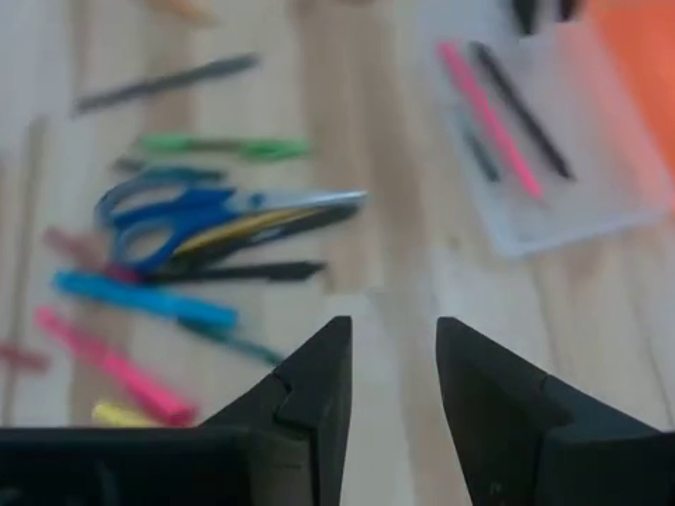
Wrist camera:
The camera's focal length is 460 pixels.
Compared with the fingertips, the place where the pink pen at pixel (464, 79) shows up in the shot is higher.
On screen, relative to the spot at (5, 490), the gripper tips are higher.
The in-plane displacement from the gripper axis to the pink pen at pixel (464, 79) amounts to 8 cm right and 6 cm up.
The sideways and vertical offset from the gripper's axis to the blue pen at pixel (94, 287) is 19 cm left and 7 cm down.
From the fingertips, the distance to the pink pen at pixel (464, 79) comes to 33 cm.
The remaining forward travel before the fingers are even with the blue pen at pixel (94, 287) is 19 cm.
